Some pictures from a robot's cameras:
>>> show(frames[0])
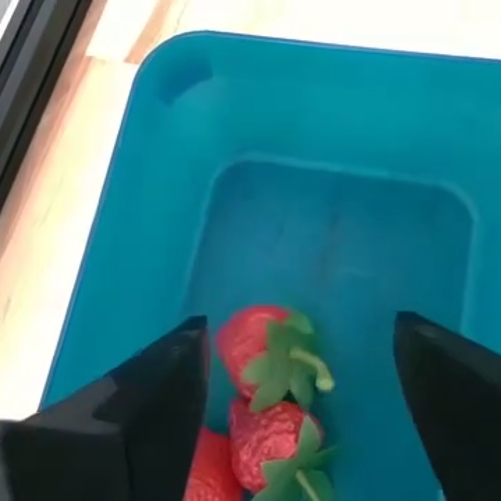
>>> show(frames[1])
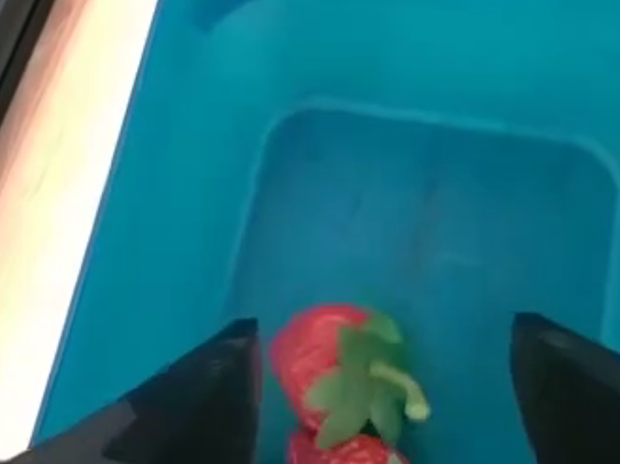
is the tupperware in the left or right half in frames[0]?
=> right
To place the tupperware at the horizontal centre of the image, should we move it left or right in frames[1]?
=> left
